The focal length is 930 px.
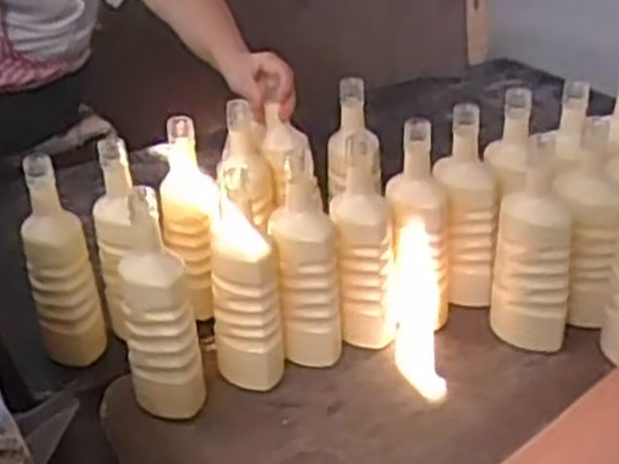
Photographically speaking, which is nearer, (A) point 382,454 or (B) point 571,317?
(A) point 382,454

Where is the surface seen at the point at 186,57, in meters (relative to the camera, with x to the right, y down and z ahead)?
(-0.206, -0.291, 1.567)

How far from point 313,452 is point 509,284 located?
310mm

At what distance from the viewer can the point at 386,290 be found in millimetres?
1111

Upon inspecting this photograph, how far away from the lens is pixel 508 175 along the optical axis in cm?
117.8

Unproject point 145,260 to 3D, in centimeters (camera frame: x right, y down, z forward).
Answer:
(-16.8, 3.0, 95.2)

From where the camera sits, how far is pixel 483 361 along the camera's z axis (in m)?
1.116

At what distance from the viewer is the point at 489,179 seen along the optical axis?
116.3cm

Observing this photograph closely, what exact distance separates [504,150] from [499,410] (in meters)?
0.342

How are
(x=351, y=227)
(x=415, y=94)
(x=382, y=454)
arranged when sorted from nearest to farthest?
(x=382, y=454) < (x=351, y=227) < (x=415, y=94)

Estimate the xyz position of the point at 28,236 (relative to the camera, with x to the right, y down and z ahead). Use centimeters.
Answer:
(-31.8, 0.6, 105.4)

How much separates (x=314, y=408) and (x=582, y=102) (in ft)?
1.654

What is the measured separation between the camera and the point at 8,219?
1.570m

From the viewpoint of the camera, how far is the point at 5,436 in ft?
1.971

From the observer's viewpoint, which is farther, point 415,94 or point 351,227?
point 415,94

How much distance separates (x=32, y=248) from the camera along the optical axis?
105.7 centimetres

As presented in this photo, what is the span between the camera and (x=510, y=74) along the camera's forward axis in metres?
2.155

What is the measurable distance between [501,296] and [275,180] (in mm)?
326

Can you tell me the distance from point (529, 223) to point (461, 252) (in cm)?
14.7

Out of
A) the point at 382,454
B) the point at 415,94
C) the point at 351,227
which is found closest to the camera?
the point at 382,454

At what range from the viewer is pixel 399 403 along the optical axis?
103.3 centimetres

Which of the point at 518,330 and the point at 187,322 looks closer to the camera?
the point at 187,322

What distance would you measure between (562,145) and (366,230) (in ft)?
0.983
